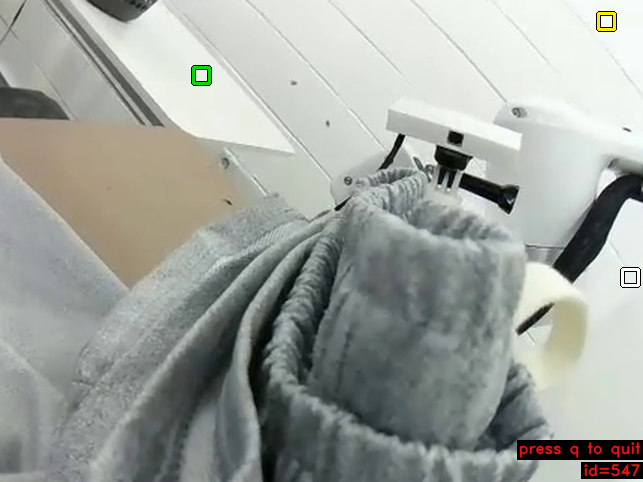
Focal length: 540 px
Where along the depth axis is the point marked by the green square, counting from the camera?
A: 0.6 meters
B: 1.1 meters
B
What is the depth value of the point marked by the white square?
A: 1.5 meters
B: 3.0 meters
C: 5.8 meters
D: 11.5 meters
A
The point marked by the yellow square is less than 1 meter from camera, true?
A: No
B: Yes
A
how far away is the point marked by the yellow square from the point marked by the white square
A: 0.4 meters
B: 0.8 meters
B
